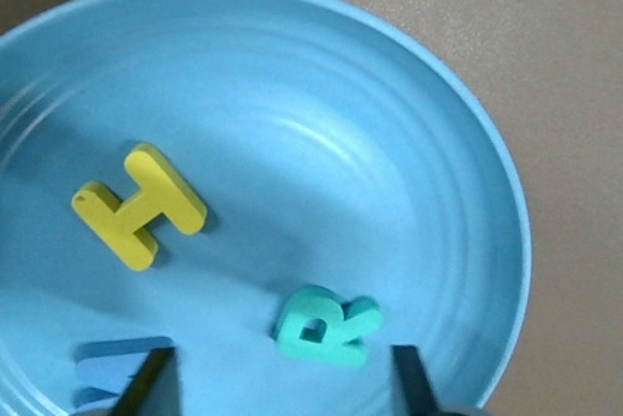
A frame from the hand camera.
[INFO] the blue letter near (113,363) range from camera (millimetres): 190
[INFO] the blue letter near (113,363) horizontal offset from tool tip (millimetres; count right as positive): -59
